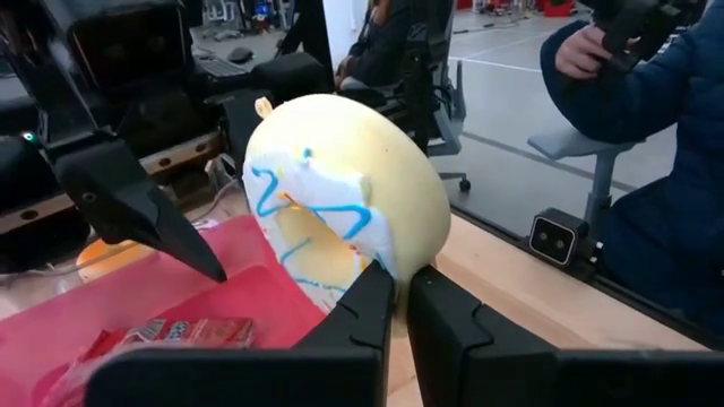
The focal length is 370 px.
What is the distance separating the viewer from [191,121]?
0.646 ft

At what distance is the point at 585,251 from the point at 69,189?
405 millimetres

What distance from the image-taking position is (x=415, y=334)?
89mm

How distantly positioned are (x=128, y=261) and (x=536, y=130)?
8.874ft

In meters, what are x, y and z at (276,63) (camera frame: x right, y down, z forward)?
(-0.052, -0.085, 0.216)

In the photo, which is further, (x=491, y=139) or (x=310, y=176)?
(x=491, y=139)

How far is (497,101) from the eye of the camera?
3116 millimetres

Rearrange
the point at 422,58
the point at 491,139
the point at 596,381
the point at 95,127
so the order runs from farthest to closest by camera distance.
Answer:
the point at 491,139, the point at 422,58, the point at 95,127, the point at 596,381

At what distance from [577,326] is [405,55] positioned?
59.5 cm

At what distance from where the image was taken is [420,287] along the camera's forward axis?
0.280 ft

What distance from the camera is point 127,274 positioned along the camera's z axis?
14.06 inches

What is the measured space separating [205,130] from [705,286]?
717mm

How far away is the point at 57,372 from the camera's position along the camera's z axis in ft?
1.097

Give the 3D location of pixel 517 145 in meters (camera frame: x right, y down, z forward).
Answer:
(1.012, -0.410, 2.426)

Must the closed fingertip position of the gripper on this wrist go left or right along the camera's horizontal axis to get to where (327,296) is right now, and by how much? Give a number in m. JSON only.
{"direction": "left", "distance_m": 0.023}

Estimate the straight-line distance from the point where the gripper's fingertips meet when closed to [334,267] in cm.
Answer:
2.3

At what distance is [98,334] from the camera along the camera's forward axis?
14.01 inches

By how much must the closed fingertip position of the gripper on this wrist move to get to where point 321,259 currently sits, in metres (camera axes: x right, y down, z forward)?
(-0.025, -0.001, 0.014)

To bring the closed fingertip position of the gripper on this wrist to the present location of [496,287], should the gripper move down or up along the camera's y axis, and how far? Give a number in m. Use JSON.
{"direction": "down", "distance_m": 0.063}

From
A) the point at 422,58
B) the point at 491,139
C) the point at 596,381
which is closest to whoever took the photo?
the point at 596,381

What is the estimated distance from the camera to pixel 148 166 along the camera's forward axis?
0.618ft

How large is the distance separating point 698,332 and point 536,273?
13.2cm

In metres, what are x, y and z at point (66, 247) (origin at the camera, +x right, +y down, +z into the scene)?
(-0.150, 0.020, 0.182)

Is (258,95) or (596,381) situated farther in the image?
(258,95)

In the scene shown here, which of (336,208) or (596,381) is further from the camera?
(336,208)

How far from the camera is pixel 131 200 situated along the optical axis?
0.155m

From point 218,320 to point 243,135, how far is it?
0.236 metres
